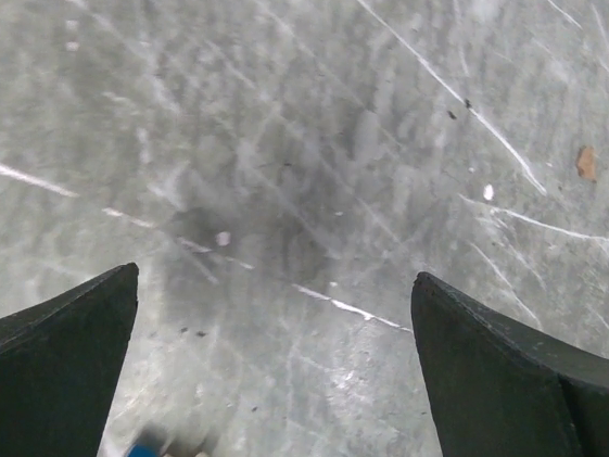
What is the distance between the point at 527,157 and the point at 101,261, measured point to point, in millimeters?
229 mm.
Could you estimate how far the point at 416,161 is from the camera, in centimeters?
24.8 cm.
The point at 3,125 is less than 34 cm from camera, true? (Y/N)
Y.
